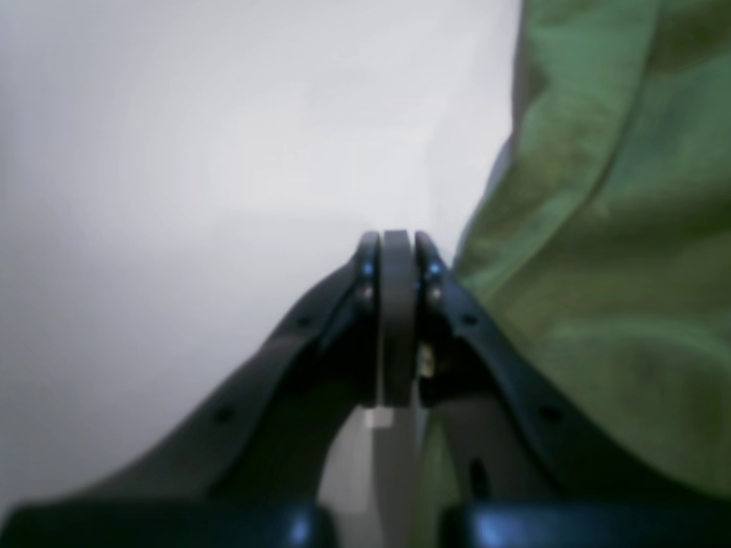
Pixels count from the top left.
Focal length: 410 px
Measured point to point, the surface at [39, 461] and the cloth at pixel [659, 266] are 8.8 inches apart.
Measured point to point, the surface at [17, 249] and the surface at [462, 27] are 6.9 inches apart.
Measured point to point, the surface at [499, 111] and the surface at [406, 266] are 3.1 inches apart.
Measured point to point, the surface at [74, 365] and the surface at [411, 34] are 6.5 inches apart.
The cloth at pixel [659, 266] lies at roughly 5.2 inches from the camera.
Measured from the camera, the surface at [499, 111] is 5.6 inches away.
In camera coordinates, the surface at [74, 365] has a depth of 5.9 inches.
